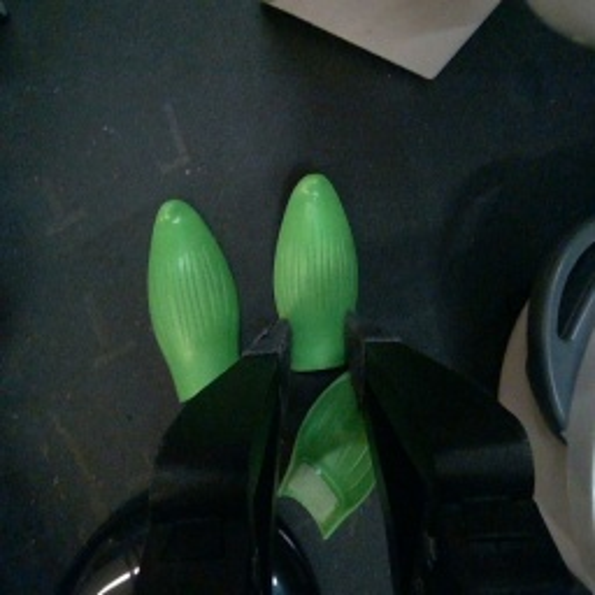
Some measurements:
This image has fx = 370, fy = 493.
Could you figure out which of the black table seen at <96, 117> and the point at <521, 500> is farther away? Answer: the black table seen at <96, 117>
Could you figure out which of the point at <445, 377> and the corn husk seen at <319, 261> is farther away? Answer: the corn husk seen at <319, 261>
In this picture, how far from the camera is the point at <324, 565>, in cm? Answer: 14.8 centimetres
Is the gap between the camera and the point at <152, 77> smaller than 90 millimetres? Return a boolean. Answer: false
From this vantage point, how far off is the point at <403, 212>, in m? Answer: 0.149 metres
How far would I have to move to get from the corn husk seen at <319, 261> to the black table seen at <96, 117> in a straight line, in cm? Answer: 9.4 centimetres
